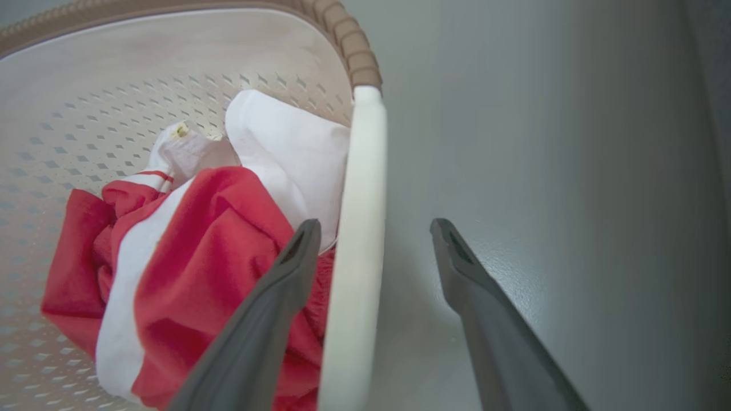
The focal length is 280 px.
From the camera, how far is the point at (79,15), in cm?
That's 13.2 centimeters.
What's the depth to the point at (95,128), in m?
0.196 meters from the camera.
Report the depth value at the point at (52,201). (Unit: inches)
It's roughly 7.7 inches from the lens.
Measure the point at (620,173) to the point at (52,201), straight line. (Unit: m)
I get 0.399 meters.
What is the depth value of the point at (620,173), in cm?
About 17.9 centimeters from the camera.
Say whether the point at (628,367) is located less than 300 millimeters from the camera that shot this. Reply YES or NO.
YES
